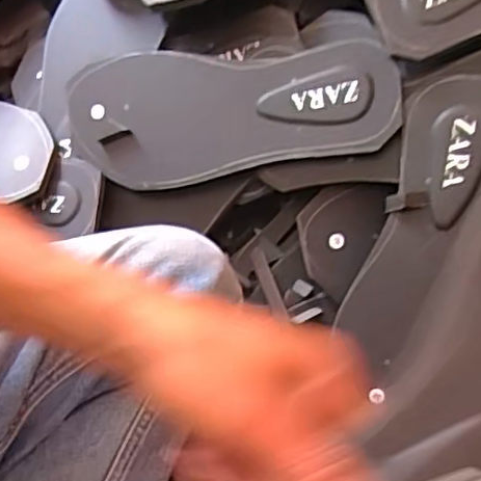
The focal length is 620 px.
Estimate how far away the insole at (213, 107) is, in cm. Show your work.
Edge pixels: (69, 130), (402, 96)
Physical span: about 25.4 cm
Apparent span = sqrt((402 - 69)^2 + (130 - 96)^2) = 335 px
Depth = focal length * physical span / apparent span = 620 * 25.4 / 335 = 47.0 cm
